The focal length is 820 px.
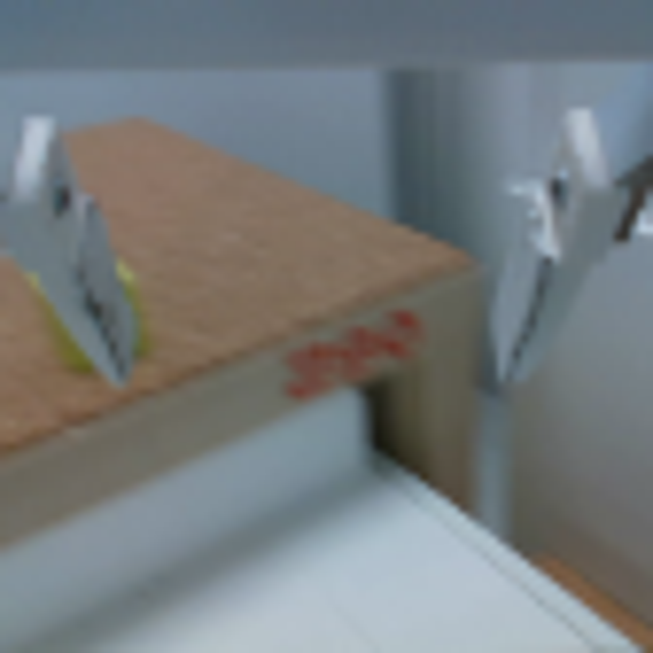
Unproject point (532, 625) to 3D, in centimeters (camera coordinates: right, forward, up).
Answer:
(8.8, 36.7, -13.3)

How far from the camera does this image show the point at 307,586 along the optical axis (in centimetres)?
39.0

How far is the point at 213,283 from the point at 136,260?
6.2cm

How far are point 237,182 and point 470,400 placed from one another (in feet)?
0.744

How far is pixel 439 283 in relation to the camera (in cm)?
42.9

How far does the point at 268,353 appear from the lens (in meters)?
0.374

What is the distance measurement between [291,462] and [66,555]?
0.121m

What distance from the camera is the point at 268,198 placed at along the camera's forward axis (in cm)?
53.6

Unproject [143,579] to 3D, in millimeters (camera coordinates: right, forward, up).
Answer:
(-92, 396, -121)

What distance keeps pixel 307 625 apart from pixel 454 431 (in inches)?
5.91

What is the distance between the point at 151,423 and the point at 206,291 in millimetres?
93

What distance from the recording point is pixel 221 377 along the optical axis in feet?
1.187

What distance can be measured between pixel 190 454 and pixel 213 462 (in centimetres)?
4.0

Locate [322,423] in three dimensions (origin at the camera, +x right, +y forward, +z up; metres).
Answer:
(-0.006, 0.439, -0.052)

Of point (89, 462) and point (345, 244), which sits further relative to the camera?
point (345, 244)

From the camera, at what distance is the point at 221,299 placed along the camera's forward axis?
411 millimetres

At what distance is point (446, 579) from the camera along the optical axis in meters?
0.394

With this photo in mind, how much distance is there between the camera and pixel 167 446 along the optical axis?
1.174 ft

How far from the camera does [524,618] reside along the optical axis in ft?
1.220
